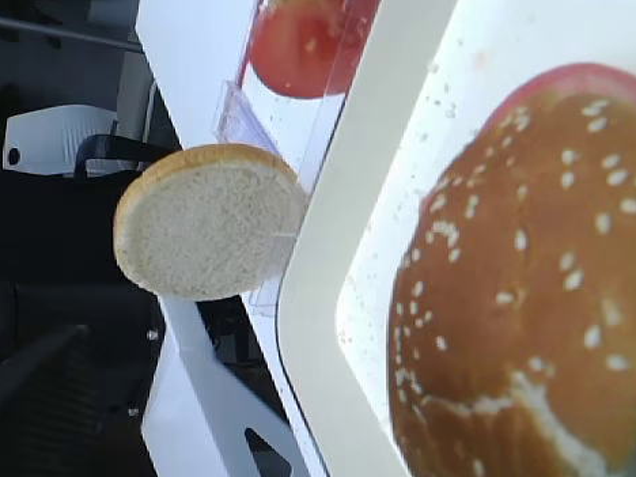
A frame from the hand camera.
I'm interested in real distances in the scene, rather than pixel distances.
**The spot at [439, 53] from the spot at [625, 45], distance? Reply in plain English.**
The Euclidean distance from the spot at [439, 53] to the spot at [625, 45] measures 3.0 inches.

**Work out how far the spot at [439, 53] is from the camera's viewpoint. Reply in plain English.**
From the lens, the spot at [439, 53] is about 9.0 inches away.

**I'd like to know which is nearer the camera: the spot at [27, 226] or the spot at [314, 249]. Reply in plain English.**
Of the spot at [27, 226] and the spot at [314, 249], the shallower in depth is the spot at [314, 249].

